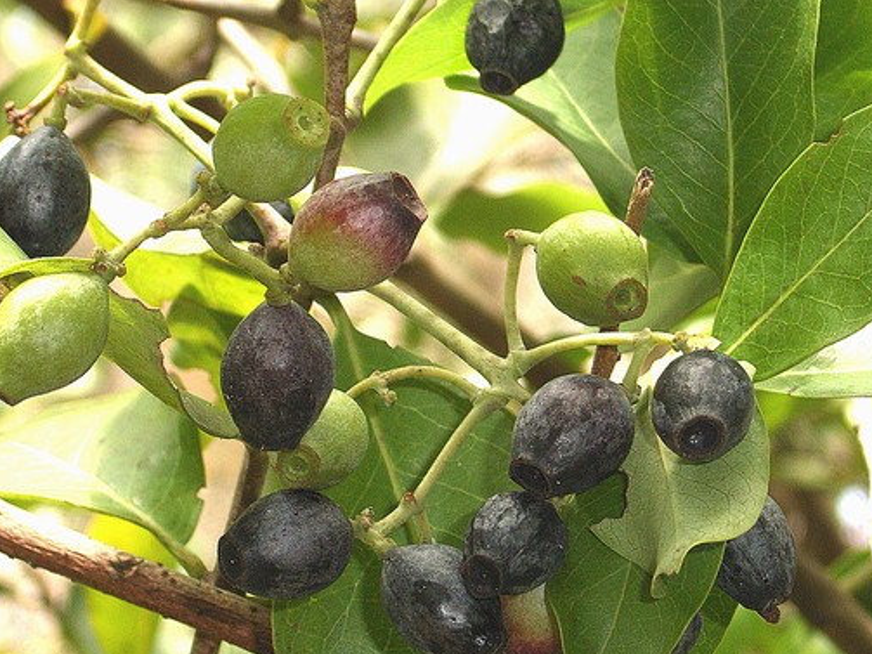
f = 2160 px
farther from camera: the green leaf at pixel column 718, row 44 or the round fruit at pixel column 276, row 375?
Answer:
The green leaf.
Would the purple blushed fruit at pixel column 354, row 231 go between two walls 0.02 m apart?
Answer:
Yes.
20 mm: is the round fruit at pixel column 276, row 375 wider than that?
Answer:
No.
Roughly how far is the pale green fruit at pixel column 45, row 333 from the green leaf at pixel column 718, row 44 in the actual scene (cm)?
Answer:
Around 7.6 cm.
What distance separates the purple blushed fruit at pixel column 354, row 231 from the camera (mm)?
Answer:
Around 187 mm.
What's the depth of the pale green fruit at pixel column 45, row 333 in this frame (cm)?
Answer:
Around 17.9 cm.
